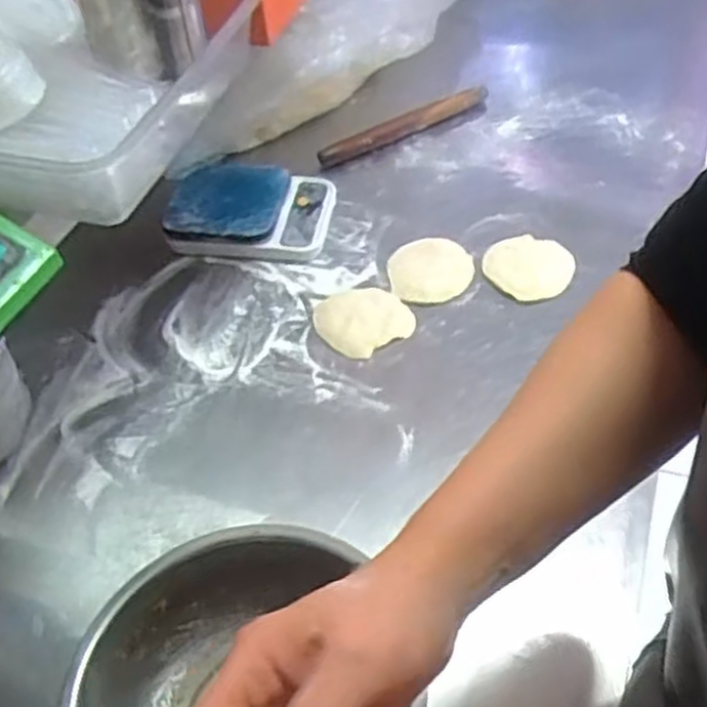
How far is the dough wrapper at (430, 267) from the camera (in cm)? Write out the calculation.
Edges: (386, 271), (475, 271)
Real size ≈ 9.8 cm
Size in pixels = 475 - 386 = 89 px
Focal length ≈ 810 px
Distance = focal length × real size / size in pixels = 810 × 9.8 / 89 = 89.2 cm
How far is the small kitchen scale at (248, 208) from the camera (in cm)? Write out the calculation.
Edges: (165, 209), (331, 220)
Real size ≈ 19.3 cm
Size in pixels = √((331 - 165)² + (220 - 209)²) = 166 px
Distance = focal length × real size / size in pixels = 810 × 19.3 / 166 = 94.2 cm
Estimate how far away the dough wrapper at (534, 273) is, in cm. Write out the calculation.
Edges: (480, 268), (576, 268)
Real size ≈ 10.5 cm
Size in pixels = 576 - 480 = 96 px
Distance = focal length × real size / size in pixels = 810 × 10.5 / 96 = 88.6 cm
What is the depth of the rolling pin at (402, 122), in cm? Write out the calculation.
Edges: (318, 162), (487, 91)
Real size ≈ 23.9 cm
Size in pixels = √((487 - 318)² + (162 - 91)²) = 183 px
Distance = focal length × real size / size in pixels = 810 × 23.9 / 183 = 105.8 cm
